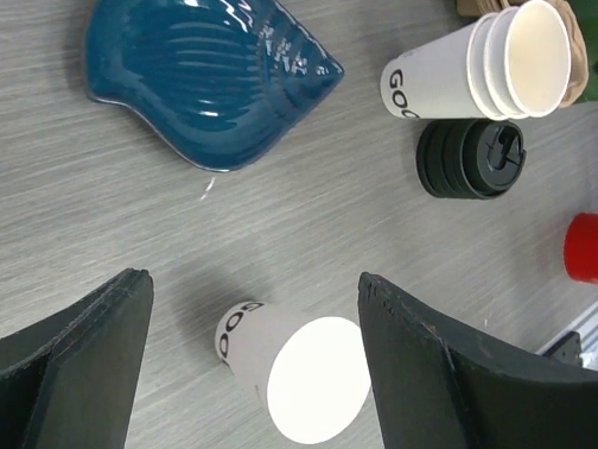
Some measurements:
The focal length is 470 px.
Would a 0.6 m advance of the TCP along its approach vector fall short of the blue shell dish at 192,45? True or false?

False

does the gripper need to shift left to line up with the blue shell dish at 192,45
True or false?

True

